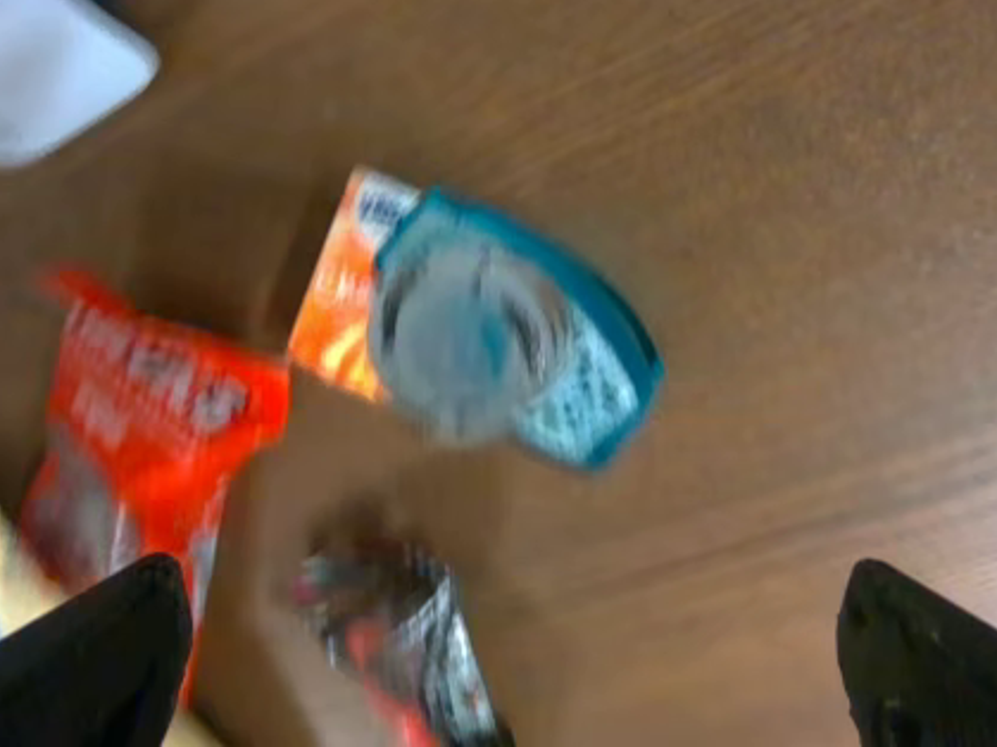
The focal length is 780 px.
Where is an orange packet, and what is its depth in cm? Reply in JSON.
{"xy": [329, 341], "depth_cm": 28.6}
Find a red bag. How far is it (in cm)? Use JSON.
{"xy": [170, 403], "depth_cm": 28.2}
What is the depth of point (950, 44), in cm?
26.7
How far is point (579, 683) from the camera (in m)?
0.30
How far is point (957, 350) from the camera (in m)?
0.27
